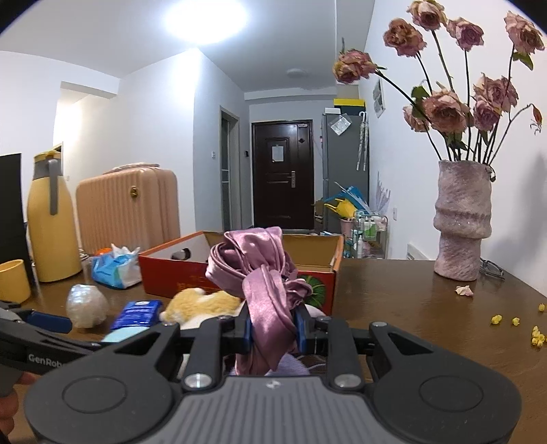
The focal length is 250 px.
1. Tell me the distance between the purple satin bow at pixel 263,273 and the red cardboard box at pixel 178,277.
0.28 m
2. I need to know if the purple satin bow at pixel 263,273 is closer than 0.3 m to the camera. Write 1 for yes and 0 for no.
1
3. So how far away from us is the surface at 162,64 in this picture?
2.45 m
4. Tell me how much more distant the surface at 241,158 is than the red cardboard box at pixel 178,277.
3.87 m
